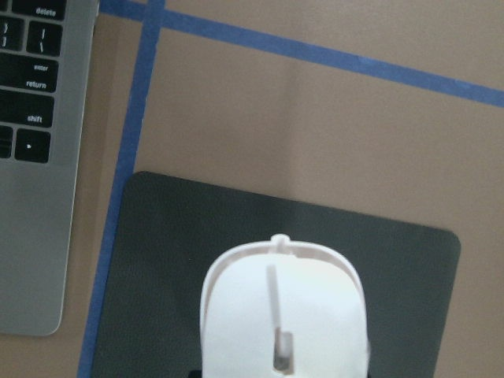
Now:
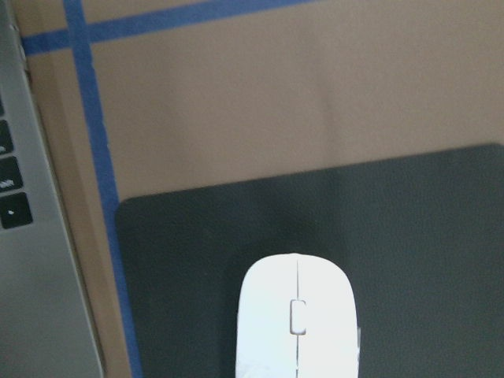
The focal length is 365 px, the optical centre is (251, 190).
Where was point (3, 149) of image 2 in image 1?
[44, 86]
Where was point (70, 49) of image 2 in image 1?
[141, 23]
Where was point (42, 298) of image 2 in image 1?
[29, 234]
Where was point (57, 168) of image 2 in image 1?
[87, 121]
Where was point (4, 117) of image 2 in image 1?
[57, 58]
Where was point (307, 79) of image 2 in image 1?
[329, 131]
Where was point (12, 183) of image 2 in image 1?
[40, 120]
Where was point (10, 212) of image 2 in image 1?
[28, 146]
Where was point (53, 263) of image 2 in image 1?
[53, 206]
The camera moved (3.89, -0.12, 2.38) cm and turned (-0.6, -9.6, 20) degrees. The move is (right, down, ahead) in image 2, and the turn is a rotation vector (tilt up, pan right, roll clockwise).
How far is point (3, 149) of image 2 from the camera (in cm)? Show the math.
Match in image 1: (44, 86)
Lens distortion: small
Without the rotation = (44, 86) rotated by (0.6, 9.6, -20) degrees = (96, 152)
Parallax in x = 96 - 3 = 93 px
Pixels from centre = 96 - 251 = -155 px
Depth = (focal length * move right - pixels from centre * move ahead) / parallax = (365 * 3.89 - (-155) * 2.38) / 93 = (1419.85 - (-368.9)) / 93 = 1788.75 / 93 = 19.2 cm
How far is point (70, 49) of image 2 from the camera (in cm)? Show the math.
Match in image 1: (141, 23)
Lens distortion: small
Without the rotation = (141, 23) rotated by (0.6, 9.6, -20) degrees = (155, 62)
Parallax in x = 155 - 70 = 85 px
Pixels from centre = 155 - 251 = -96 px
Depth = (focal length * move right - pixels from centre * move ahead) / parallax = (365 * 3.89 - (-96) * 2.38) / 85 = (1419.85 - (-228.48)) / 85 = 1648.33 / 85 = 19.4 cm
